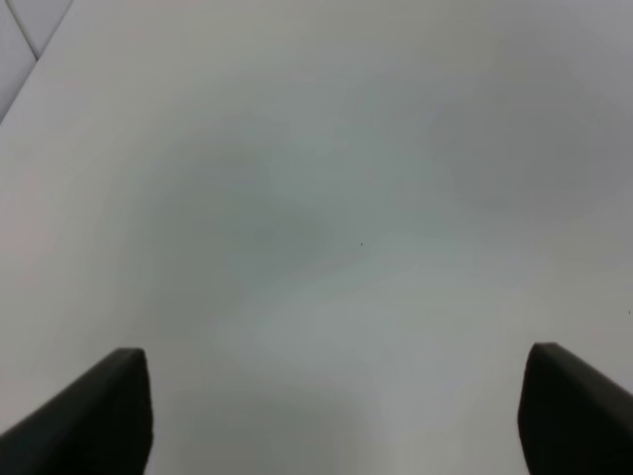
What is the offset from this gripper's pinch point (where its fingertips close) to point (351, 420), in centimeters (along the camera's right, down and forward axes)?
(1.5, 8.0, 24.7)

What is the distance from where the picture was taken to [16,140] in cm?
49.8

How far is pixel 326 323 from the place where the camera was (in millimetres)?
408

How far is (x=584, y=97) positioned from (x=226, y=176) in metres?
0.310

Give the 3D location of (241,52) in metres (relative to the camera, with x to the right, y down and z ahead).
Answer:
(-0.073, -0.172, 0.551)

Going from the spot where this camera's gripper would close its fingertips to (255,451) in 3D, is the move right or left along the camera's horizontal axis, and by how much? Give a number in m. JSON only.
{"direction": "left", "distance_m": 0.043}

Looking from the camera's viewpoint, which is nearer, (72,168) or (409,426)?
(409,426)

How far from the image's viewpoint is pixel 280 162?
19.06 inches

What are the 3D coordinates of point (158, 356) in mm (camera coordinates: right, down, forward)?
(-107, 76, 395)

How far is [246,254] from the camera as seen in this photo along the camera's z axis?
438 millimetres

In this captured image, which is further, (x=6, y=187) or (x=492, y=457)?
(x=6, y=187)

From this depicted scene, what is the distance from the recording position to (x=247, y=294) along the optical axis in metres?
0.421

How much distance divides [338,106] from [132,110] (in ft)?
0.579

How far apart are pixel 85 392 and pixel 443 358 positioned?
320mm

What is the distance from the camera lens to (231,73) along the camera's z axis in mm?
537

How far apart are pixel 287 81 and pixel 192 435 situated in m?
0.311

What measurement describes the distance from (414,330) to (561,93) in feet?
0.854

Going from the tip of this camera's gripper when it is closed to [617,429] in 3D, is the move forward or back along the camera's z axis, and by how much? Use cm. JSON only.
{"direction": "back", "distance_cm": 3.5}

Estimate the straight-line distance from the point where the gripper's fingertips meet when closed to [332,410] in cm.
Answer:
26.1

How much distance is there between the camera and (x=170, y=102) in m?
0.520

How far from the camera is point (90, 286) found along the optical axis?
42.4 cm

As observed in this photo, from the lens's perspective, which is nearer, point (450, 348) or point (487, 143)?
point (450, 348)

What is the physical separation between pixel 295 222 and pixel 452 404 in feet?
0.566

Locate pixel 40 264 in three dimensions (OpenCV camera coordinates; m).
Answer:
(-0.202, 0.017, 0.433)

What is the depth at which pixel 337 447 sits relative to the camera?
362mm
